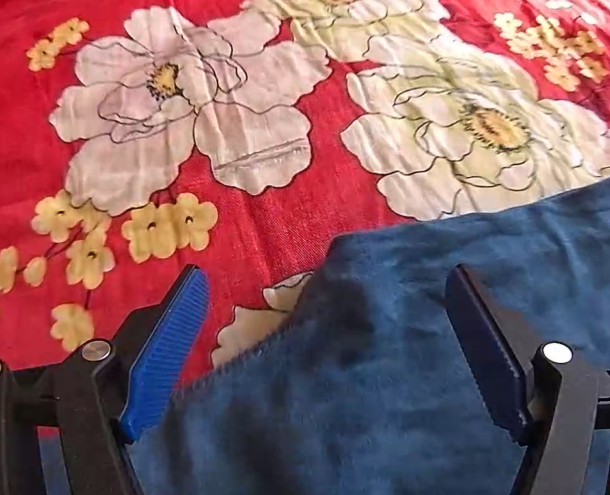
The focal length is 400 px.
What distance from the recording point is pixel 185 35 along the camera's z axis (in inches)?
8.78

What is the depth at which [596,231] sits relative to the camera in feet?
0.50

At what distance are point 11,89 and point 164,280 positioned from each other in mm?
168

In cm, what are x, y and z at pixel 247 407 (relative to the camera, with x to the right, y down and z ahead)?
(-2.0, 5.5, 12.9)

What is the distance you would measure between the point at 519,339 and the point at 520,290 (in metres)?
0.08

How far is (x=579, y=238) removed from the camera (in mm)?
153

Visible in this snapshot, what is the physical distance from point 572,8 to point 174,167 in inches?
14.15

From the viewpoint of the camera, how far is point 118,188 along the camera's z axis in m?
0.18

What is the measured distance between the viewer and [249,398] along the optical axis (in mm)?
130

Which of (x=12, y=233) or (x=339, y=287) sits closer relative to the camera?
(x=339, y=287)

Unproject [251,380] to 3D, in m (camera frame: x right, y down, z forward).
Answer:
(-0.018, 0.046, 0.131)

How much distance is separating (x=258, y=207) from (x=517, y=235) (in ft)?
0.37

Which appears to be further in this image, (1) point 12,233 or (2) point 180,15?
(2) point 180,15

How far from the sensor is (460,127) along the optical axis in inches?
7.76

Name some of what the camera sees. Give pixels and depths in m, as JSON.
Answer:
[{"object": "blue denim pants", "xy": [552, 278], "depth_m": 0.147}, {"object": "red flowered blanket", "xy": [129, 17], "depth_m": 0.219}]

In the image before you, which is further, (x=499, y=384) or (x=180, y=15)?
(x=180, y=15)

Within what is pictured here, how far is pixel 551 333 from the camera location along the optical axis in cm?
13.7

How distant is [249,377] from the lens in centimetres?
13.2
